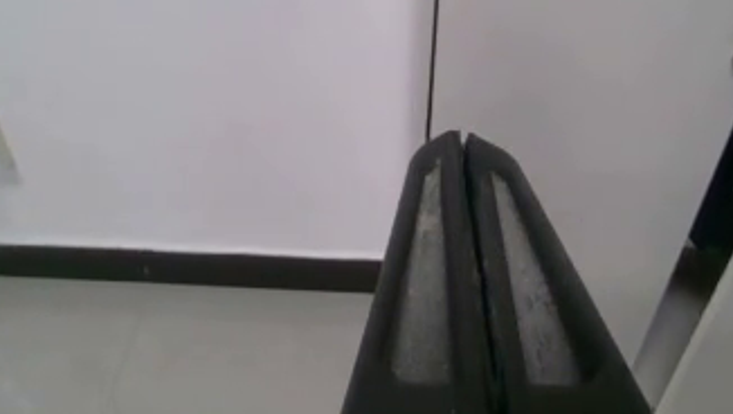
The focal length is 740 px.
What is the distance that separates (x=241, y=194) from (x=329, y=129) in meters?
0.184

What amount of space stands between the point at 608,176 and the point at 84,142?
28.10 inches

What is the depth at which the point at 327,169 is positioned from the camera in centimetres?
102.7

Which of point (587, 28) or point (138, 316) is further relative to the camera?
point (138, 316)

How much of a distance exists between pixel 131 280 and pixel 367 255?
38.8 centimetres

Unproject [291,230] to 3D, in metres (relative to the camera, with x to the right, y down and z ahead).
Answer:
(-0.112, 0.035, 1.118)

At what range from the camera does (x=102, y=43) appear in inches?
35.69

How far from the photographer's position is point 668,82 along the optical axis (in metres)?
0.554

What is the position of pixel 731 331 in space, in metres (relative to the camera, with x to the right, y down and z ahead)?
(0.362, 0.123, 0.714)

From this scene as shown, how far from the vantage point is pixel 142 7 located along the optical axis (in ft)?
2.847

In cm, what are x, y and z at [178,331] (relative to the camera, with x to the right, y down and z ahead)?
(-28.6, 19.0, 115.0)

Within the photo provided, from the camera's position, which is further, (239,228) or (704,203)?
(239,228)

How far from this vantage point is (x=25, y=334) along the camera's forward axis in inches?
45.39

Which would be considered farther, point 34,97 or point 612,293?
point 34,97

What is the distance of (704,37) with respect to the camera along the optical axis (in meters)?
0.525

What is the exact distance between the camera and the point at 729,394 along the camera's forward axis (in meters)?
0.818

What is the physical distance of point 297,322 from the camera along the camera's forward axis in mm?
1156

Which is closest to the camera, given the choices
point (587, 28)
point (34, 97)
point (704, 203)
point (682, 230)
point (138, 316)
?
point (587, 28)

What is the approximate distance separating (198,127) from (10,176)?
0.305 metres

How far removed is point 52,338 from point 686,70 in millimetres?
982

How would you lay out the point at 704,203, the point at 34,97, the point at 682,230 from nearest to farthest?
the point at 682,230 < the point at 704,203 < the point at 34,97

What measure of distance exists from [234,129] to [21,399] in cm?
50.1

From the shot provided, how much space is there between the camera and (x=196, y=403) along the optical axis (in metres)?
1.066
